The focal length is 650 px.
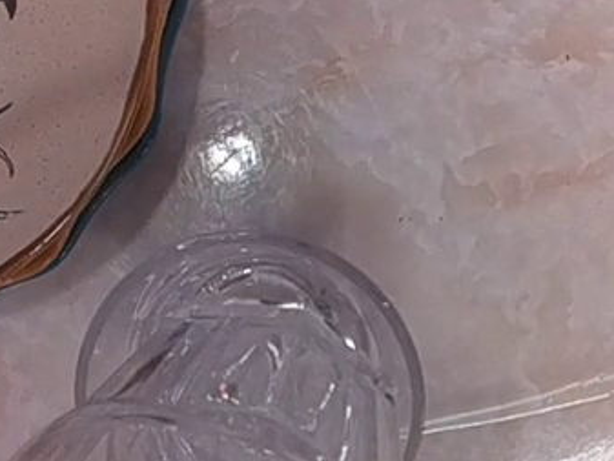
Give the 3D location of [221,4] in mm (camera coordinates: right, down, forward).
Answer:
(-33, -83, 228)

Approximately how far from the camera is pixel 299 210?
23.2 cm

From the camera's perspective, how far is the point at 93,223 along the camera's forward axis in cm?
22.9

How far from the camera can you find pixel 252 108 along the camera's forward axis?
0.230m

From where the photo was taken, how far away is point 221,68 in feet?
0.751

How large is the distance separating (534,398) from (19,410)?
0.206m

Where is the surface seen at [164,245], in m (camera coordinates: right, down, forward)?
(-0.052, 0.005, 0.231)

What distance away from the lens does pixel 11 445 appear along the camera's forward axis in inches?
9.10

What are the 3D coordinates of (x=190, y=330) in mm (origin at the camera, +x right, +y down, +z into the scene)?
(-43, 36, 232)

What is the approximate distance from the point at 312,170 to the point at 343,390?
8.2cm

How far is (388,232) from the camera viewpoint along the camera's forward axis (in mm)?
234

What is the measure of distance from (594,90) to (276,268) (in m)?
0.142

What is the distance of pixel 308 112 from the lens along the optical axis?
0.231 meters

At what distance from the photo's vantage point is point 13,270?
0.529 ft

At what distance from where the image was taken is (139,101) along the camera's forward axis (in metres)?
0.165

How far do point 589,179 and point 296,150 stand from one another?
0.114 m

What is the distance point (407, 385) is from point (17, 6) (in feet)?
0.619

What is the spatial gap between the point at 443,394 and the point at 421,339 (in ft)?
0.078
